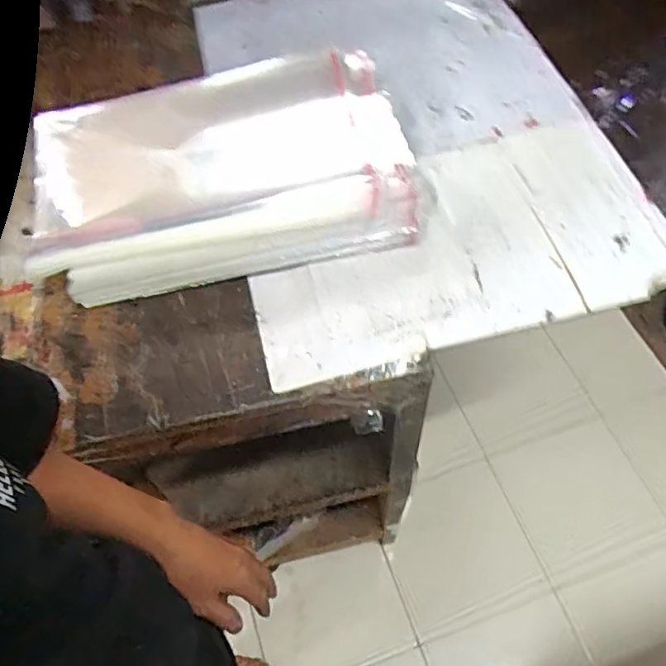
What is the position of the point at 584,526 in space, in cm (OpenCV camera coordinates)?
(54.8, 42.2, 126.3)

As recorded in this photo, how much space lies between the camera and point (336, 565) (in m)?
1.298

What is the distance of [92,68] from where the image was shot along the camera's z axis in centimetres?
94.4

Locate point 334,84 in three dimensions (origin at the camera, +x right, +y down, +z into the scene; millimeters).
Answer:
(2, -322, 754)

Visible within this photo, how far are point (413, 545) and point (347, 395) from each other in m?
0.841

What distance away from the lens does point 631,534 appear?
1254mm

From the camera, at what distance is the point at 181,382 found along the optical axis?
59.2cm

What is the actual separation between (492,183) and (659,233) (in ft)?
0.635

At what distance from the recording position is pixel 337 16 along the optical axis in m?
1.073

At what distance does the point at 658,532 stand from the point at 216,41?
1.305 meters

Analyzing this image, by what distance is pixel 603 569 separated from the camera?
122.1 centimetres

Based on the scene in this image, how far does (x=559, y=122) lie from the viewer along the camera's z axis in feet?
2.452

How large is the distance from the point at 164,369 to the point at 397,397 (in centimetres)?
24.3

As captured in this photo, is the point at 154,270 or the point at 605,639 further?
the point at 605,639

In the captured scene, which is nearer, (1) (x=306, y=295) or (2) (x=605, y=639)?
(1) (x=306, y=295)

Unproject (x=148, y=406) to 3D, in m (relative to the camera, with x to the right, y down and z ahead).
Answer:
(-0.183, 0.073, 0.576)

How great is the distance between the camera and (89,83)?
3.024 feet

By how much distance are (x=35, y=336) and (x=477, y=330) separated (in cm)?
47.8

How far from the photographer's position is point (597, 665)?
1.145 metres

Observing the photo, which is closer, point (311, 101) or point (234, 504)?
point (311, 101)

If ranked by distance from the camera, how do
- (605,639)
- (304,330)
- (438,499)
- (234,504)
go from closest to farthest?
(304,330), (234,504), (605,639), (438,499)

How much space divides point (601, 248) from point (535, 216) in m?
0.080

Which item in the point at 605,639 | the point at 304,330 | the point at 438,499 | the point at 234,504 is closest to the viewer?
the point at 304,330
